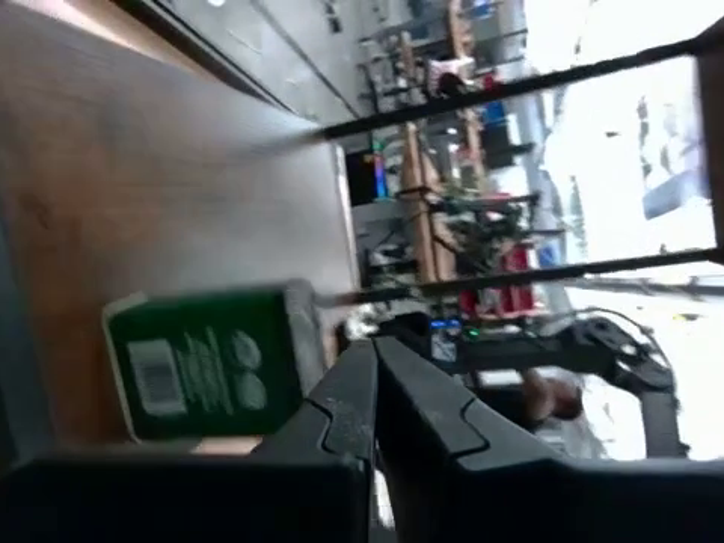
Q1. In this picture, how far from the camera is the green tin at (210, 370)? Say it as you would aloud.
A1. Eighteen centimetres

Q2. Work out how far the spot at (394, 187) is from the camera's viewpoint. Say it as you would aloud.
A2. Two hundred forty-six centimetres

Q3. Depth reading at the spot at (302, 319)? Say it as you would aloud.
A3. Nineteen centimetres

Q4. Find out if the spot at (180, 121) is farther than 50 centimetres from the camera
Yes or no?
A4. No

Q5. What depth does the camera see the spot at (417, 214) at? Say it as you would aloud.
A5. Two hundred thirty-two centimetres

